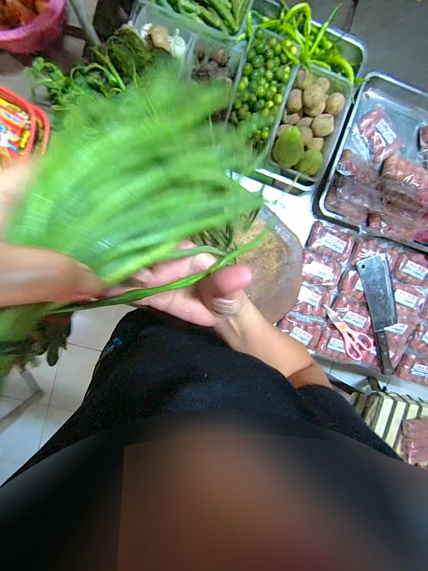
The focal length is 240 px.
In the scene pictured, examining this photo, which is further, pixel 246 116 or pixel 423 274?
pixel 423 274

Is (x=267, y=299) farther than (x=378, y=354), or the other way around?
(x=378, y=354)

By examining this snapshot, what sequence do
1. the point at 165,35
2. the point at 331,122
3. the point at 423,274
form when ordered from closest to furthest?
the point at 165,35 < the point at 331,122 < the point at 423,274

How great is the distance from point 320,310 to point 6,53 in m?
0.93

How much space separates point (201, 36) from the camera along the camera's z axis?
57.3 cm

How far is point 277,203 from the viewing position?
75.8 centimetres

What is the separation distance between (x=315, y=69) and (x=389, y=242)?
0.51 m

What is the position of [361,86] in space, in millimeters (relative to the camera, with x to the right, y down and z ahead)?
(388, -521, 628)

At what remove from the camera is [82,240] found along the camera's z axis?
12.3cm

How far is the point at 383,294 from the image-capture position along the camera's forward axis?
0.71 meters

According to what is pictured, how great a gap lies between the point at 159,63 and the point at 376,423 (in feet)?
3.66

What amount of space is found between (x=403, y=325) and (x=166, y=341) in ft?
2.33

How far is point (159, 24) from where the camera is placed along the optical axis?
554 millimetres

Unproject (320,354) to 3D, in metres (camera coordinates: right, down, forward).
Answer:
(0.328, 0.214, 0.739)

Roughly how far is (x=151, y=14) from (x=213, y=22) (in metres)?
0.15

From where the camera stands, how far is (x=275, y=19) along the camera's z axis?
0.60 metres

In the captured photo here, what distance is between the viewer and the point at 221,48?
0.58 metres

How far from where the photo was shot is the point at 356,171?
647mm

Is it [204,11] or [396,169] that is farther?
[396,169]

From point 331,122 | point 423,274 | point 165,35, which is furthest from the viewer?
point 423,274

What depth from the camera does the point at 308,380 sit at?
37.4 centimetres

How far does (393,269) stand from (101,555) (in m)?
0.90

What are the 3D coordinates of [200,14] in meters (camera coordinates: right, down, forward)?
(-0.034, -0.650, 0.576)
